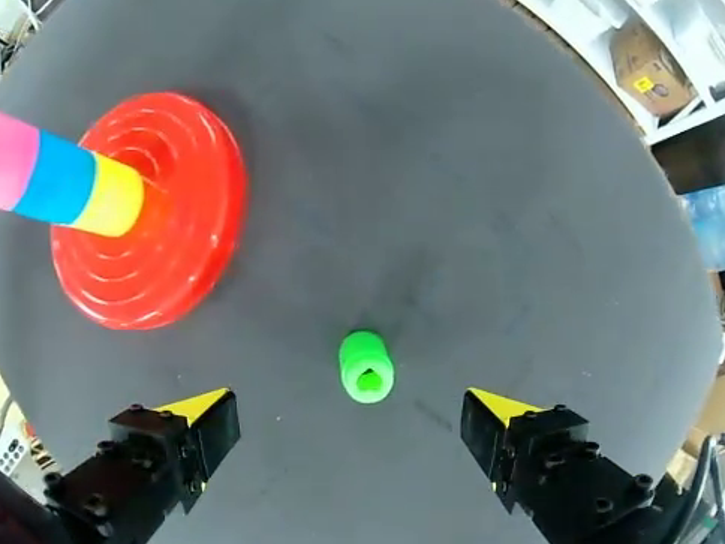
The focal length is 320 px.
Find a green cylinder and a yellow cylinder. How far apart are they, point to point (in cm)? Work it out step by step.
Green cylinder: pixel (367, 366), depth ~ 14.2 cm
Yellow cylinder: pixel (116, 194), depth ~ 13.6 cm
Gap in the image plane ~ 16.9 cm
Depth gap = 14.2 - 13.6 = 0.6 cm
Straight-line distance = sqrt(gap in the image plane**2 + depth gap**2) = sqrt(16.9**2 + 0.6**2) = 16.9 cm
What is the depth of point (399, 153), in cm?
19.6
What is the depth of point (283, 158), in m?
0.192
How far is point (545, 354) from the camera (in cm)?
20.3
